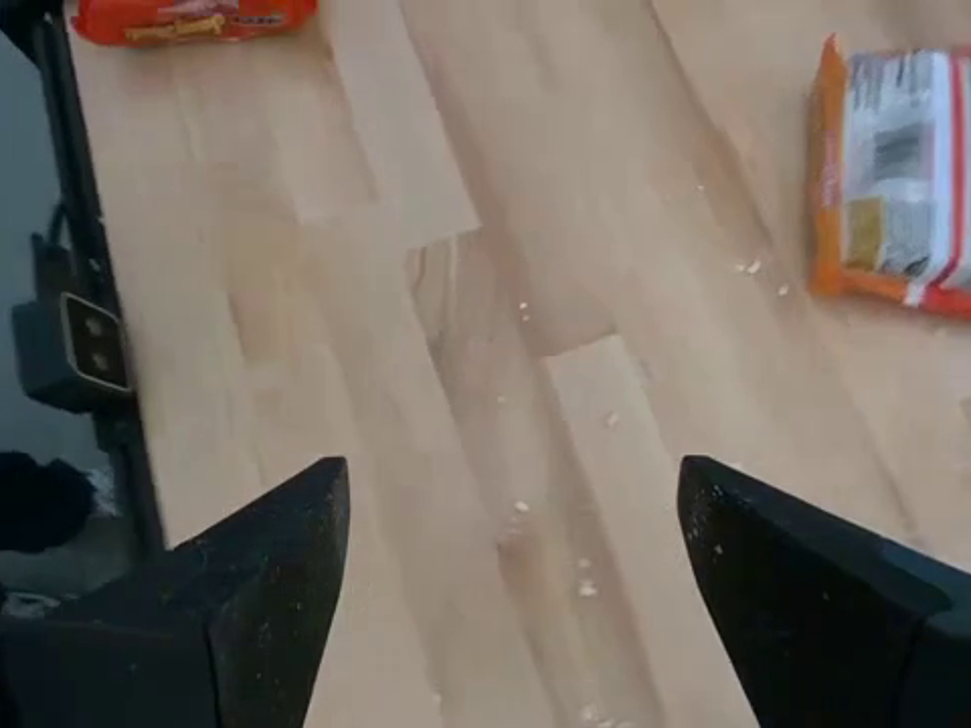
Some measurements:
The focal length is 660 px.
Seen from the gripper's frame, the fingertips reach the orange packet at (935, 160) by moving 0.213m right, 0.039m up and 0.225m forward.
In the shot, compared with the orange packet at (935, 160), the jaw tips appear lower.
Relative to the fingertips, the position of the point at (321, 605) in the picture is lower.
